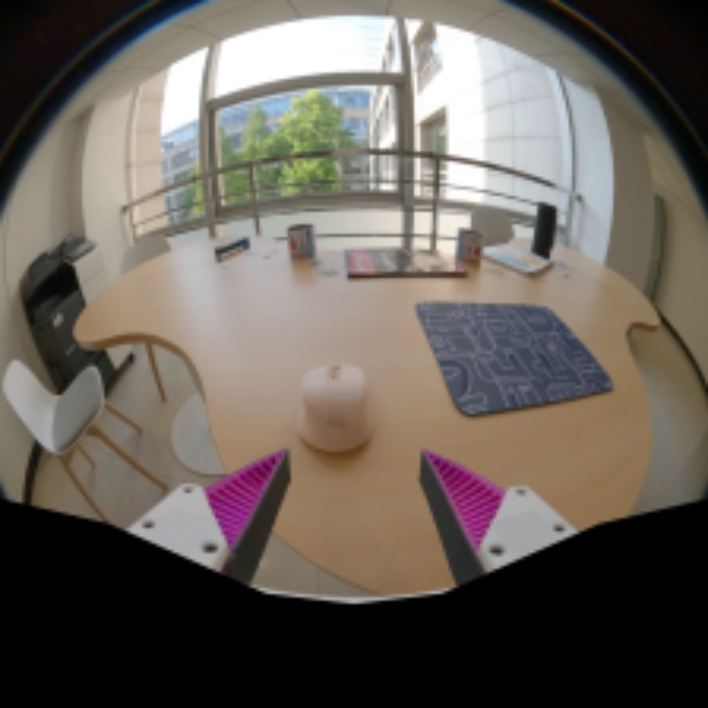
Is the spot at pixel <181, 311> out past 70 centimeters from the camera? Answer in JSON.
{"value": false}
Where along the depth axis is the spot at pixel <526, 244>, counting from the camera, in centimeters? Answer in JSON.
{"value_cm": 91.4}
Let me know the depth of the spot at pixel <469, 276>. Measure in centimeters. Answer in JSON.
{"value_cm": 58.6}
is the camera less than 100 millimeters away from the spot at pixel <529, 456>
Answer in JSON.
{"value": false}
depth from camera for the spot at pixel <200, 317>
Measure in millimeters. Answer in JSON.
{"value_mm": 459}
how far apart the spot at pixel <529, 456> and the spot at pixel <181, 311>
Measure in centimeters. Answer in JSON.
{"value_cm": 62.7}
